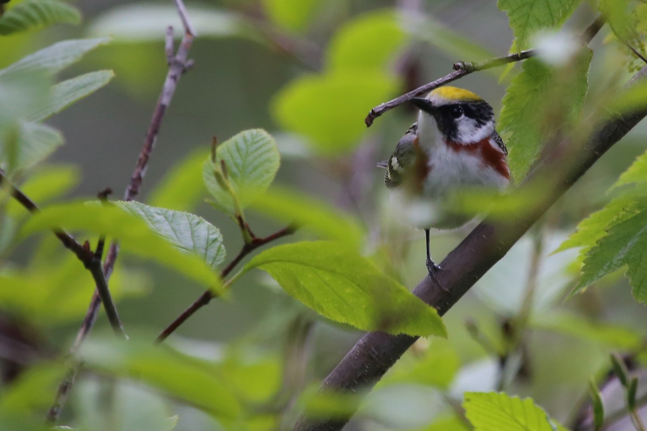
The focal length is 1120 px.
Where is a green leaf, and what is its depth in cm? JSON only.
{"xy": [346, 287], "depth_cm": 51.0}
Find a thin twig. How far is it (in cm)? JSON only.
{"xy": [469, 70], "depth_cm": 54.5}
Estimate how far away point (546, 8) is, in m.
0.545
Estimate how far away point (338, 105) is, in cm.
72.3
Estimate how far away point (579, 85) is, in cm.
55.6
